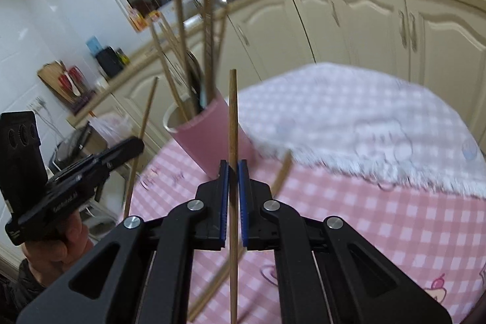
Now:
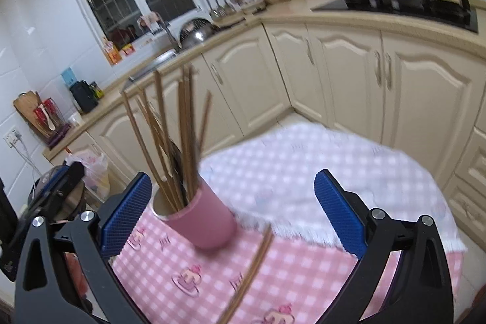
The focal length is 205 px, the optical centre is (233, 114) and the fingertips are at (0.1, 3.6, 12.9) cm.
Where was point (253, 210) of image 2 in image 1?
[274, 139]
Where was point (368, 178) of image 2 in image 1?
[393, 109]
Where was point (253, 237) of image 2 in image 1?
[272, 165]
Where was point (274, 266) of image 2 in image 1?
[293, 197]
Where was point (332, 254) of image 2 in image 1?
[358, 185]
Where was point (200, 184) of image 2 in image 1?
[216, 95]
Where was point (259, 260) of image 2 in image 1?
[277, 190]
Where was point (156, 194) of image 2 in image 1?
[173, 112]
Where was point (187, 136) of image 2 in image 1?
[207, 44]
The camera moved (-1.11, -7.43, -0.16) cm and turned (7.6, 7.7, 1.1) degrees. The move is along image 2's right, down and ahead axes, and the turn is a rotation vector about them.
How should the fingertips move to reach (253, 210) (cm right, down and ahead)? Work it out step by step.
Same point in image 1: (274, 139)
Lens distortion: too large to triangulate
Estimated depth ≈ 28.6 cm
Right of the camera ≈ 3.0 cm
Down from the camera ≈ 14.7 cm
From the fingertips = (right, down, depth) - fingertips = (3.0, 14.7, 28.6) - (0.1, 3.6, 12.9) = (2.9, 11.1, 15.7) cm
Between the fingers? no
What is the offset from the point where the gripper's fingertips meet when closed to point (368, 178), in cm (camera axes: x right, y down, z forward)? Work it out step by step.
Same point in image 1: (393, 109)
Lens distortion: too large to triangulate
Estimated depth ≈ 23.8 cm
Right of the camera ≈ 19.4 cm
Down from the camera ≈ 9.2 cm
From the fingertips = (right, down, depth) - fingertips = (19.4, 9.2, 23.8) - (0.1, 3.6, 12.9) = (19.3, 5.6, 10.9) cm
Between the fingers? no
